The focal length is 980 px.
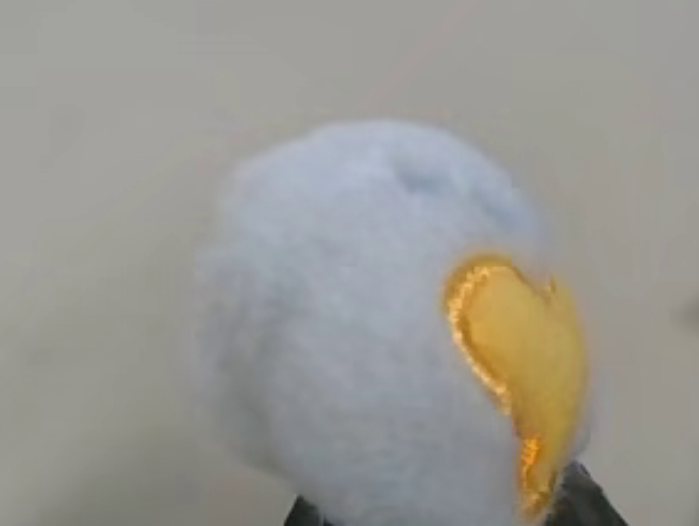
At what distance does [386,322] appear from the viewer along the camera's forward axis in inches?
2.74

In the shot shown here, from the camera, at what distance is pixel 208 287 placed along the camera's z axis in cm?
7.9

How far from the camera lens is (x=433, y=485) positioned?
6.6cm

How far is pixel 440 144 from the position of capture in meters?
0.087

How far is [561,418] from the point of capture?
7.4 centimetres

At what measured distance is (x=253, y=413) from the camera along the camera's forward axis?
0.242 feet

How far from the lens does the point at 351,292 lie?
2.79 inches

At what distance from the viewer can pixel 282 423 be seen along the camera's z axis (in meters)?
0.070
